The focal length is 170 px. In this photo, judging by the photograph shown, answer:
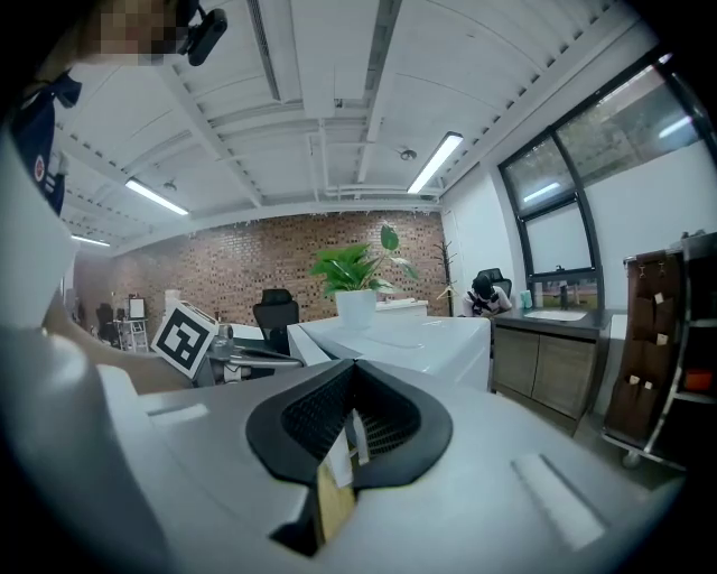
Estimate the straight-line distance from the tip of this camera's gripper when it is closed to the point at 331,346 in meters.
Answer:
0.21

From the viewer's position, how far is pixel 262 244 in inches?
105.14

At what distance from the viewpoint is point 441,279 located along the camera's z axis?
2970mm

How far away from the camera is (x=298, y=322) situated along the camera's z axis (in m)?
1.80

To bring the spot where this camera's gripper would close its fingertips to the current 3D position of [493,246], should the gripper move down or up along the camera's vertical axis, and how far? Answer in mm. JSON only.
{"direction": "up", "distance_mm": 561}

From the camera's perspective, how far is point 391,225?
9.642 ft

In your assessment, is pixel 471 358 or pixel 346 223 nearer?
pixel 471 358

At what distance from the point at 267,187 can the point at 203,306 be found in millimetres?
2416

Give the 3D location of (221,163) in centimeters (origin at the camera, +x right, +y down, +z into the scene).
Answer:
(-168.4, -147.2, 148.0)

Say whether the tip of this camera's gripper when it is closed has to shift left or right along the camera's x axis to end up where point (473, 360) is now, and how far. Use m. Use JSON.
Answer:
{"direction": "right", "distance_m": 0.193}

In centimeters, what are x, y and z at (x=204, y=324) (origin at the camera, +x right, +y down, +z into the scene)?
(-18.4, 5.0, 15.9)

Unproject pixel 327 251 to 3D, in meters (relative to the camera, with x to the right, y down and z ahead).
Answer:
(-0.071, -0.073, 0.389)

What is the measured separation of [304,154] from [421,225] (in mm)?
2317

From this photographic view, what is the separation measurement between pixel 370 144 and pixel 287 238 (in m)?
1.93

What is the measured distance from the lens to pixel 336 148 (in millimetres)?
1892

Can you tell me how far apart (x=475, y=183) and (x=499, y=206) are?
0.58 metres

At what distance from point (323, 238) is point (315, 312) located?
1.24 m

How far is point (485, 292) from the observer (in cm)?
140.8

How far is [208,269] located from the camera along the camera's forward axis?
250.8 cm

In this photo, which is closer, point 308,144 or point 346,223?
point 308,144

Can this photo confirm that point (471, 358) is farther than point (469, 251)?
No

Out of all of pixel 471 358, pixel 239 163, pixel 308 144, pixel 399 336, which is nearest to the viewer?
pixel 471 358

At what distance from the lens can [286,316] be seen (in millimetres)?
1715

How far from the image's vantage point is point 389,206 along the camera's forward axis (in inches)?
113.09

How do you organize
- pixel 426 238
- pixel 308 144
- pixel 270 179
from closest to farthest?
pixel 308 144
pixel 270 179
pixel 426 238

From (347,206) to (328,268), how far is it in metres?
2.74

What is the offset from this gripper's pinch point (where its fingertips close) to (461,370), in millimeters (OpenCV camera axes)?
(151, 70, 94)
